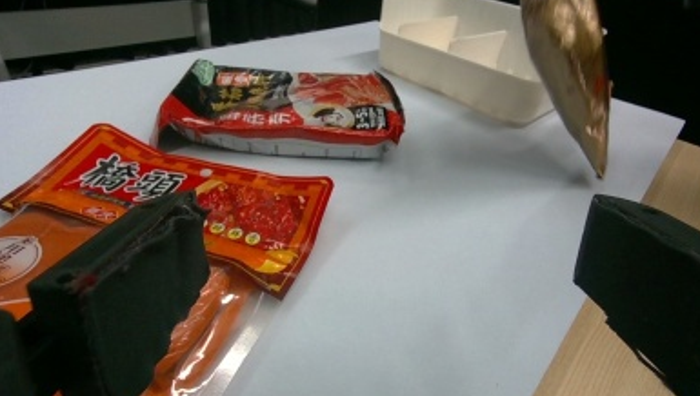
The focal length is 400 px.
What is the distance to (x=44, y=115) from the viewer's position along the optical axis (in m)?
0.336

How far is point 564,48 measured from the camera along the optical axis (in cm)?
25.7

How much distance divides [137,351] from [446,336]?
167 millimetres

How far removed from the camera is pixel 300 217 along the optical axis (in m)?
0.241

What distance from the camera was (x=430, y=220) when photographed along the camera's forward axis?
276 millimetres

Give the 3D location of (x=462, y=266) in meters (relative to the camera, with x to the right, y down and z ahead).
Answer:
(0.070, 0.042, 0.244)

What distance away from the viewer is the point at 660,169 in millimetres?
409

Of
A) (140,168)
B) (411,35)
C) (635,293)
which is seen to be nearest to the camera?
(635,293)

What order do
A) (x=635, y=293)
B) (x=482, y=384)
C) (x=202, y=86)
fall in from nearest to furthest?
(x=635, y=293) → (x=482, y=384) → (x=202, y=86)

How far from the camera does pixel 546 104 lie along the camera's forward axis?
42.0 centimetres

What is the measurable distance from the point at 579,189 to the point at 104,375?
1.175 feet

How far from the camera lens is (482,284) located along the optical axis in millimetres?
234

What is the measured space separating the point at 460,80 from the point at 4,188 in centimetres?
41.0

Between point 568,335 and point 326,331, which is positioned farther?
point 568,335

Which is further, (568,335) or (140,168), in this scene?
(140,168)

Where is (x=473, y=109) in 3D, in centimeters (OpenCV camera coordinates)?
(13.9, -9.9, 44.3)

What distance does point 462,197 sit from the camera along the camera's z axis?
304 millimetres

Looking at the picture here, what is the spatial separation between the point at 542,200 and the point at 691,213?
0.524ft

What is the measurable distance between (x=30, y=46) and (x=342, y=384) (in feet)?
5.774

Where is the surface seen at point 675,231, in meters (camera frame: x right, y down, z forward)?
(0.059, 0.006, 0.071)

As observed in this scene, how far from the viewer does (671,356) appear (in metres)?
0.068

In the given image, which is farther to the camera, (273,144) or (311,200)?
(273,144)

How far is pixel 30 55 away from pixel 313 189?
1677 mm
